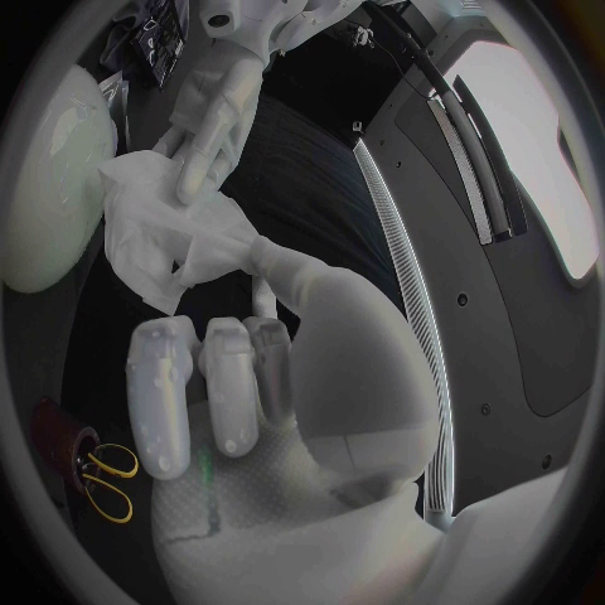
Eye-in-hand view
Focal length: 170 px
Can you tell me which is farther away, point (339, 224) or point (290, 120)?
point (290, 120)
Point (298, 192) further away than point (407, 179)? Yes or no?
No
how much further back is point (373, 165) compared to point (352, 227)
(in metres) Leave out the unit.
0.5
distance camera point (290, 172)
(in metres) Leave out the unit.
1.1
